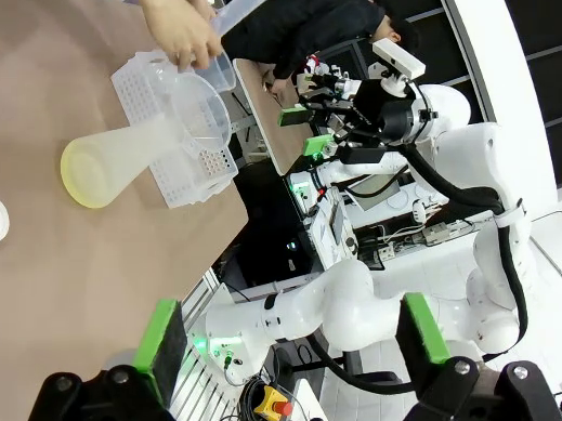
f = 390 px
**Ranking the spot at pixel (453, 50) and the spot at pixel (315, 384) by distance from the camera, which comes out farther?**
The more distant is the spot at pixel (453, 50).

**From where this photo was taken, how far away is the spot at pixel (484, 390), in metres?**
It's roughly 0.09 m from the lens.

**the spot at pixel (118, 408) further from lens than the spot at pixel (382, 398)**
Nope.

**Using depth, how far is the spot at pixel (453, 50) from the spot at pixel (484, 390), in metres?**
Best guess: 5.05 m.

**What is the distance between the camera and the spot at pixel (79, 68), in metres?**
Roughly 0.56 m from the viewpoint.

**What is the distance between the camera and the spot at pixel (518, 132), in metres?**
The spot at pixel (518, 132) sits about 4.06 m away.

